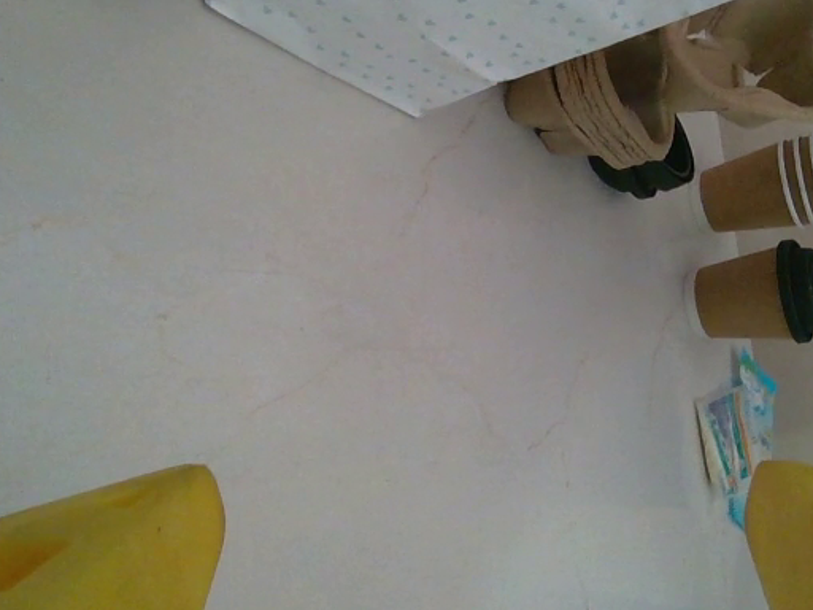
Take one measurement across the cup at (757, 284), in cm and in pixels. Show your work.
Actual span ~ 7.5 cm
Opposite edges: (754, 338), (759, 251)
Apparent span = sqrt((759 - 754)**2 + (338 - 251)**2) = 87 px
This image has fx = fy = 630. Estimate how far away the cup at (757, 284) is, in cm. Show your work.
Depth = focal length * actual span / apparent span = 630 * 7.5 / 87 = 54.3 cm
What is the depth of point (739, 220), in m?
0.610
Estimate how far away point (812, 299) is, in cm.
50.5
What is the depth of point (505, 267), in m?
0.349
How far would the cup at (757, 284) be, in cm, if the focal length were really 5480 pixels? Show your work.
Depth = focal length * actual span / apparent span = 5480 * 7.5 / 87 = 472.4 cm
